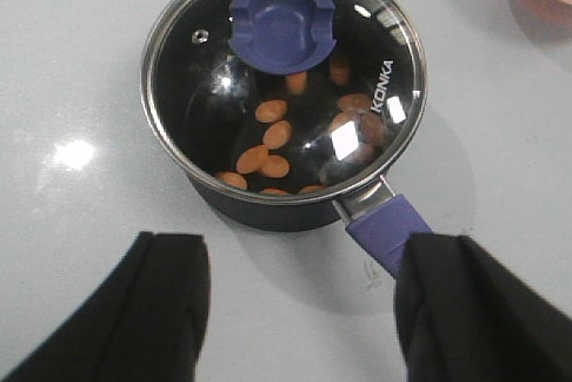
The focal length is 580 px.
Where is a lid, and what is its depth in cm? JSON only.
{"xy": [286, 68], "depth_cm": 29.4}
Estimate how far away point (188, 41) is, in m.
0.371
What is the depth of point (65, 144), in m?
0.426
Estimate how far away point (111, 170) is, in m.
0.420
